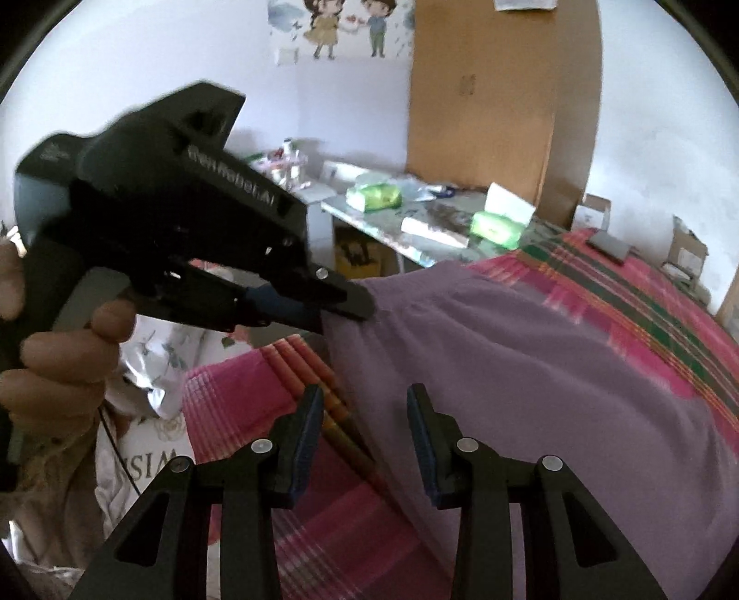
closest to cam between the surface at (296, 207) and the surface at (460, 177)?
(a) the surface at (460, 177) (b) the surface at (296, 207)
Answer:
b
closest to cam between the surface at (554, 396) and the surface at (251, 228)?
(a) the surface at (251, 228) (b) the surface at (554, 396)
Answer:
a
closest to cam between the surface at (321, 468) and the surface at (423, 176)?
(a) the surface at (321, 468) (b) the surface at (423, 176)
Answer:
a
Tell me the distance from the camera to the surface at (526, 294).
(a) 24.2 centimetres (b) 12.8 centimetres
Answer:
a
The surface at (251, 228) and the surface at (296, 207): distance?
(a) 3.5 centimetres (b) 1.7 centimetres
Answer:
b
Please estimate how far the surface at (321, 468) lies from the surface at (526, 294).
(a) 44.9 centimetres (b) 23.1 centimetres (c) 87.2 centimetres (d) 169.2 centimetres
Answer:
b
